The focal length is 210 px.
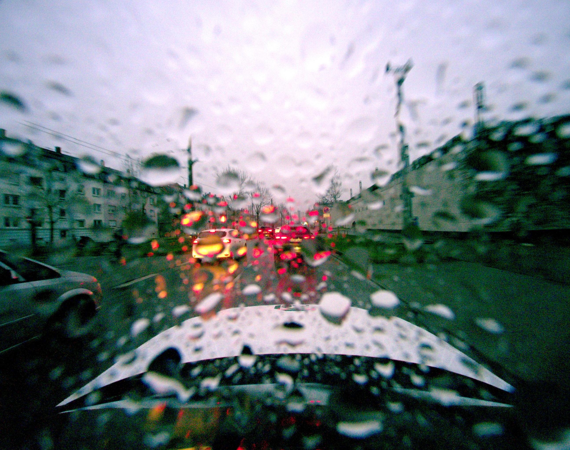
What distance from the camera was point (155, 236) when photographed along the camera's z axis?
57149 mm

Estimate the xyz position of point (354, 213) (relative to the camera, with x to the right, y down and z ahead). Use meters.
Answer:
(13.19, -2.03, 42.97)

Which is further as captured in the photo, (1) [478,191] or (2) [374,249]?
(1) [478,191]

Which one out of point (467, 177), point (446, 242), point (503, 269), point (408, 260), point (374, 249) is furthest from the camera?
point (467, 177)

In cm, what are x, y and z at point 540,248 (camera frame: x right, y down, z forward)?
(948, 91, 802)

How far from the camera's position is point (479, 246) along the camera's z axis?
377 inches

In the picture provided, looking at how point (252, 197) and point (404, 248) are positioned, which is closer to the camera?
point (404, 248)

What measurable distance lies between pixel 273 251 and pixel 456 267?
5899 mm

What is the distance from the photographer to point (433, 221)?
1672 centimetres

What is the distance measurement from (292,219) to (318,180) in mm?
11818

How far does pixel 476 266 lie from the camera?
599 cm

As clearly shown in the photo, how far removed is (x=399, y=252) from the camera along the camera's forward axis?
8.53 m

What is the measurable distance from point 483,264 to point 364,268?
125 inches

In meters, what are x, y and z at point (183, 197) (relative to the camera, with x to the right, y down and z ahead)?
(-8.70, -2.14, 17.60)

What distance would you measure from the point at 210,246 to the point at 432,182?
16.9m

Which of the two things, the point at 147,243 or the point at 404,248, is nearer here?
the point at 404,248

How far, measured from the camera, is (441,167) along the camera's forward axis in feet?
50.8

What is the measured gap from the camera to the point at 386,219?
26439mm

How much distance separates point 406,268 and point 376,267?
879mm

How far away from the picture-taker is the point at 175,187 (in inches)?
677

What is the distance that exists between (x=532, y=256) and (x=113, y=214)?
58721 mm

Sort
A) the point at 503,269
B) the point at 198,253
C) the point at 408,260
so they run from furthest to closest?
the point at 198,253
the point at 408,260
the point at 503,269

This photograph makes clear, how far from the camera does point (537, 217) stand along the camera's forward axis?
468 inches
